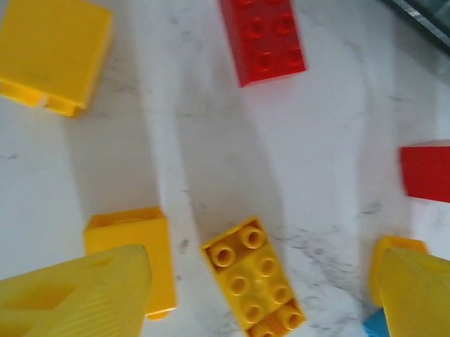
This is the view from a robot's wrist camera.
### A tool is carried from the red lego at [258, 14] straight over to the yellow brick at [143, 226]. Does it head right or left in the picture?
left

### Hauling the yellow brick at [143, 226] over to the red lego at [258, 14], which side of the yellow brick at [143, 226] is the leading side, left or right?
right

